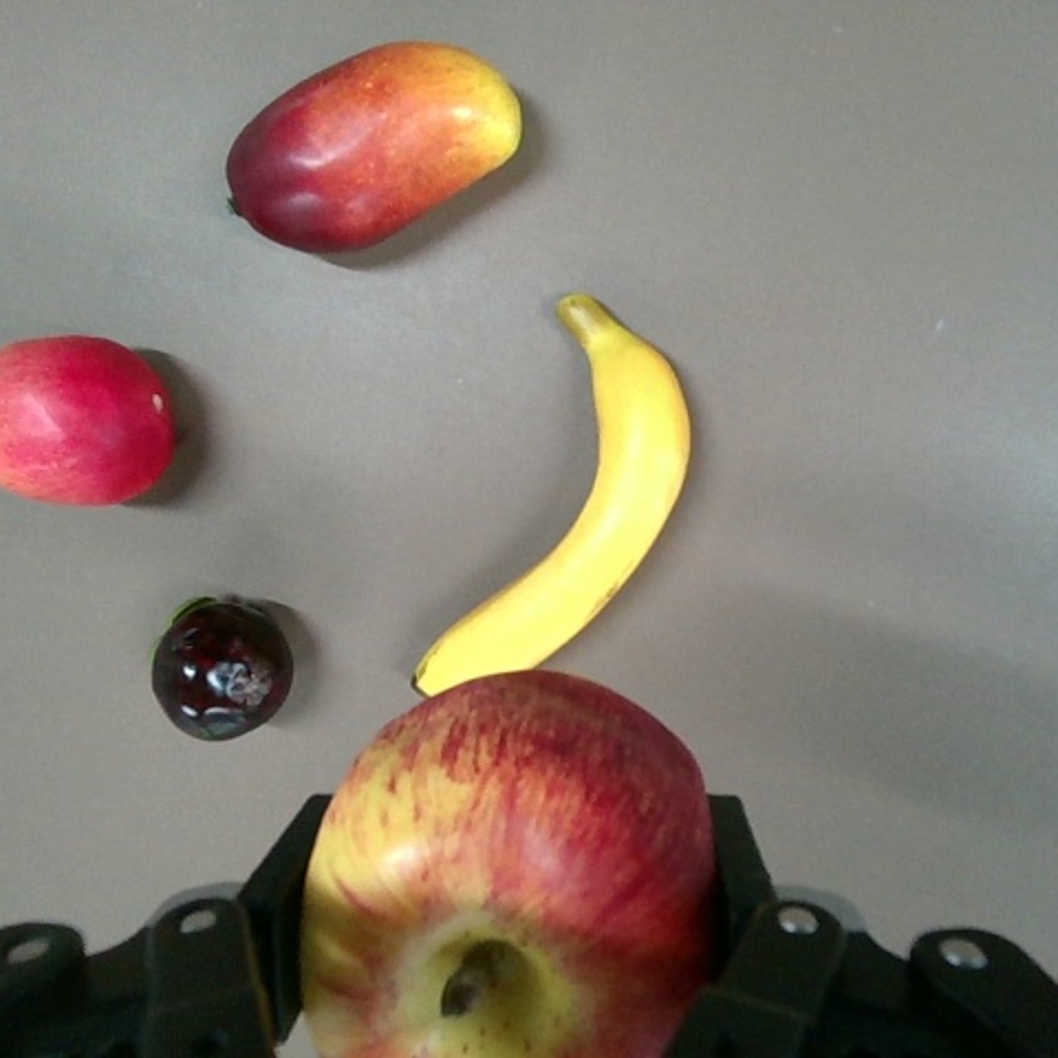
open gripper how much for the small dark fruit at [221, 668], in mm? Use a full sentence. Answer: The small dark fruit at [221, 668] measures 61 mm across.
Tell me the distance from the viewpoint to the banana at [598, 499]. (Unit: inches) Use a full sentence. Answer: From the lens, the banana at [598, 499] is about 14.1 in away.
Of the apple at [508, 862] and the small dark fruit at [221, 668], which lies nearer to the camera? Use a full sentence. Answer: Looking at the apple at [508, 862] and the small dark fruit at [221, 668], the camera sits closer to the apple.
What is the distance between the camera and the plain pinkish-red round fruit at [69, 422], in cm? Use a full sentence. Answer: The camera is separated from the plain pinkish-red round fruit at [69, 422] by 34.3 cm.
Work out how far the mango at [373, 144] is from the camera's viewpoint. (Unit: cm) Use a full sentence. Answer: The mango at [373, 144] appears at a camera distance of 32.3 cm.
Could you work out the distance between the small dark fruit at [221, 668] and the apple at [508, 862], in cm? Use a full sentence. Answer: distance from the small dark fruit at [221, 668] to the apple at [508, 862] is roughly 28.7 cm
